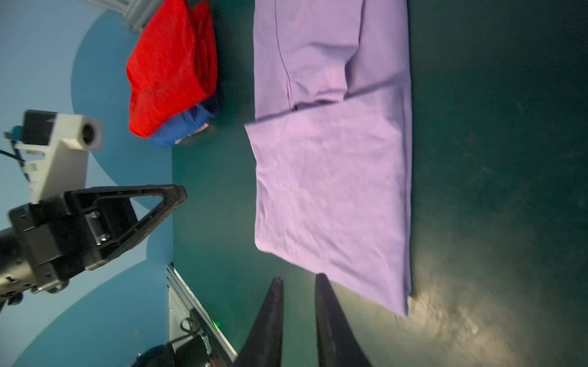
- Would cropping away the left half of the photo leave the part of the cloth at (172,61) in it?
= no
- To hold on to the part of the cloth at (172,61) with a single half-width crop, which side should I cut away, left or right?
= right
